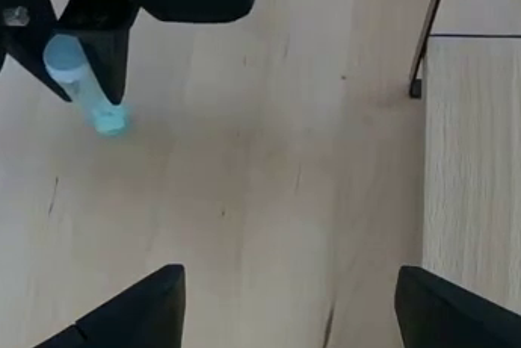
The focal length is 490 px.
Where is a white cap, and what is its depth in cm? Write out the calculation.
Location: (65, 59)
Edges: (54, 35), (74, 81)
Apparent span = √((74 − 54)² + (81 − 35)²) = 50 px
Real span ≈ 2.5 cm
Distance from the camera = focal length × real span ÷ apparent span = 490 × 2.5 ÷ 50 = 24.5 cm
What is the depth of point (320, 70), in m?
0.286
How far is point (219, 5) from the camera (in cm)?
16.4
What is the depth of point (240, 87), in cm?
29.0
